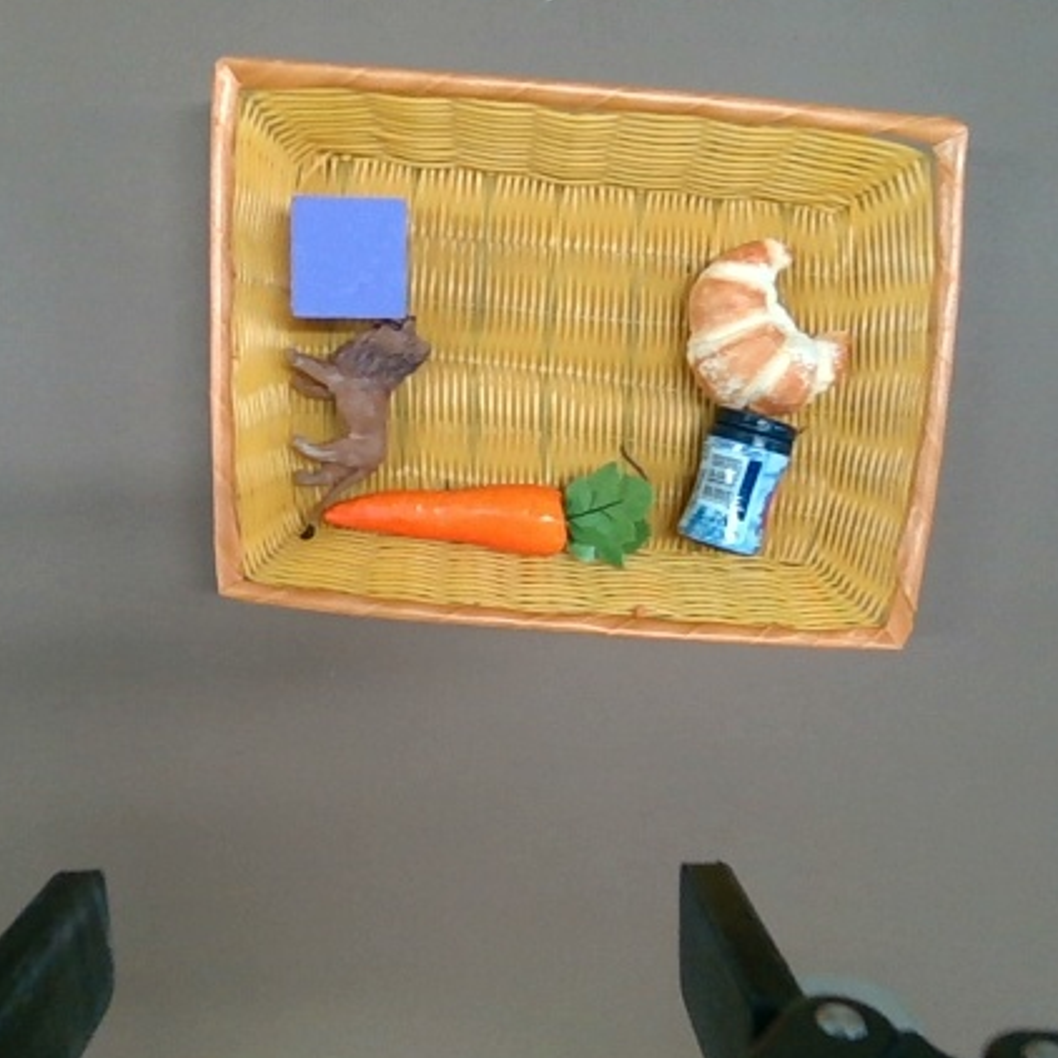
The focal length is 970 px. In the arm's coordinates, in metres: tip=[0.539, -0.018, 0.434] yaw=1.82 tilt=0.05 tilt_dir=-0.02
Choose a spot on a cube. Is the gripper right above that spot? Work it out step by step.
Cube: at (347, 241)
Going straight down, the gripper lands at: (445, 519)
Offset right in the picture ≈ -0.047 m
Offset up in the picture ≈ 0.151 m
Picture right, in the arm's axes = (cos(yaw), sin(yaw)) = (cos(1.82), sin(1.82)) = (-0.247, 0.969)
Picture up, in the arm's axes = (-sin(yaw), cos(yaw)) = (-0.969, -0.247)
Move = offset right × picture right + offset up × picture up = -0.047 × (-0.247, 0.969) + 0.151 × (-0.969, -0.247) = (-0.135, -0.083) m
Target = tip + move = (0.539, -0.018) + (-0.135, -0.083) = (0.404, -0.101) m
Length of the move = √((-0.135)² + (-0.083)²) = 0.158 m
Lined up (within 0.02 m)? 0.158 ≥ 0.02, so no
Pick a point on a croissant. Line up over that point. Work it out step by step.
Croissant: at (748, 354)
Going straight down, the gripper lands at: (445, 519)
Offset right in the picture ≈ 0.168 m
Offset up in the picture ≈ 0.092 m
Picture right, in the arm's axes = (cos(yaw), sin(yaw)) = (cos(1.82), sin(1.82)) = (-0.247, 0.969)
Picture up, in the arm's axes = (-sin(yaw), cos(yaw)) = (-0.969, -0.247)
Move = offset right × picture right + offset up × picture up = 0.168 × (-0.247, 0.969) + 0.092 × (-0.969, -0.247) = (-0.131, 0.140) m
Target = tip + move = (0.539, -0.018) + (-0.131, 0.140) = (0.408, 0.122) m
Length of the move = √((-0.131)² + 0.140²) = 0.192 m
Lined up already (within 0.02 m)? 0.192 ≥ 0.02, so no
